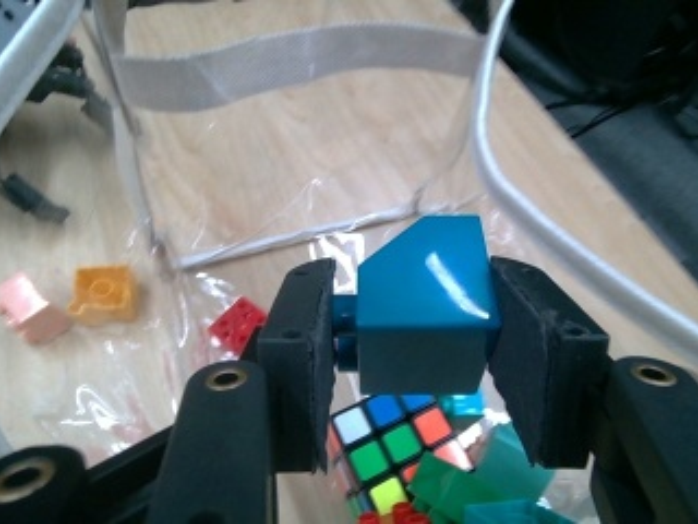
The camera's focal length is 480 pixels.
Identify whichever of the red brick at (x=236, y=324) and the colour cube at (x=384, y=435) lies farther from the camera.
the red brick
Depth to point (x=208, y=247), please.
about 348mm
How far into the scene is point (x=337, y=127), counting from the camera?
about 430mm
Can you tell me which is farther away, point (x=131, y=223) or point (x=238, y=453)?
point (x=131, y=223)
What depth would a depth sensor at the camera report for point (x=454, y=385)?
about 97mm
